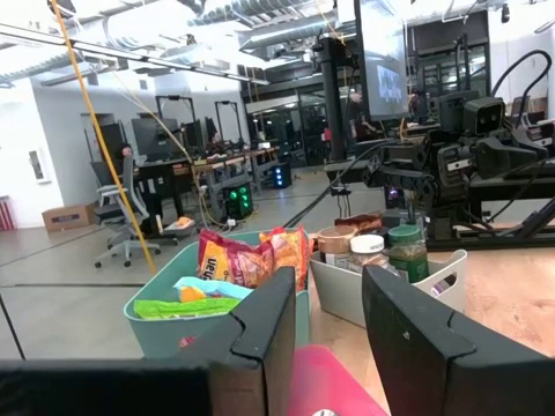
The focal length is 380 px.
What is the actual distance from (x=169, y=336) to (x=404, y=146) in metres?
0.589

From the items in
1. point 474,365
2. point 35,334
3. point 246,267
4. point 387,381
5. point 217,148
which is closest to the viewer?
point 474,365

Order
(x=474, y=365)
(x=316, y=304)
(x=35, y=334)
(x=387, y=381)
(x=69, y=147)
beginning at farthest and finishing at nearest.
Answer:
1. (x=69, y=147)
2. (x=35, y=334)
3. (x=316, y=304)
4. (x=387, y=381)
5. (x=474, y=365)

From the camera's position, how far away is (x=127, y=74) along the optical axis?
5.740m

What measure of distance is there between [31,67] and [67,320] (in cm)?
443.0

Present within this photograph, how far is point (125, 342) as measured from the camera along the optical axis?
2266mm

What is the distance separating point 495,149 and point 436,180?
0.186 metres

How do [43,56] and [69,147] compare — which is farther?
[69,147]

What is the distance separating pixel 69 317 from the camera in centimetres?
276.9

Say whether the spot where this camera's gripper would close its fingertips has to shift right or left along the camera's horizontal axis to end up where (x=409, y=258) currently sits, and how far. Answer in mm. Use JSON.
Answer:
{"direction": "right", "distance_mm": 165}

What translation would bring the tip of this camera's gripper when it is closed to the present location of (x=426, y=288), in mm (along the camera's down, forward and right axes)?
(76, 331, 163)

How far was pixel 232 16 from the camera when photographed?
195.33 inches

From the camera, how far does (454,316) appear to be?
0.071 metres

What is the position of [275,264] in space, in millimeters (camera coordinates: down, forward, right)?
(77, 517, -2)

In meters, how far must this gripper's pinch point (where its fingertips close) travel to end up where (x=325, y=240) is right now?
0.421

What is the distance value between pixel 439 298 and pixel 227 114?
5771 mm

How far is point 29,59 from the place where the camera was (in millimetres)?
5419

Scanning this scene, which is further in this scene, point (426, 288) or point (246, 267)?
point (246, 267)

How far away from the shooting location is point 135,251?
425.9cm

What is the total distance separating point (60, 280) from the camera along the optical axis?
3573 mm

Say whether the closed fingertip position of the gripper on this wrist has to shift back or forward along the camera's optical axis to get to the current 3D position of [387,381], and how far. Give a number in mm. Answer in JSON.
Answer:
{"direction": "back", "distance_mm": 25}

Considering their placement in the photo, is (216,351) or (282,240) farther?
(282,240)

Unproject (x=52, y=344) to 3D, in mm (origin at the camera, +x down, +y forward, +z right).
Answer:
(863, 2383, -1414)

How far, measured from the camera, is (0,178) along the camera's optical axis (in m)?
6.037

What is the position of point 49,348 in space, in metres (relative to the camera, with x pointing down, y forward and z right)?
(0.869, 2.340, -1.410)

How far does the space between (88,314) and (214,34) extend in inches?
172.86

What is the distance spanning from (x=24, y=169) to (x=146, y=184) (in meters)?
2.986
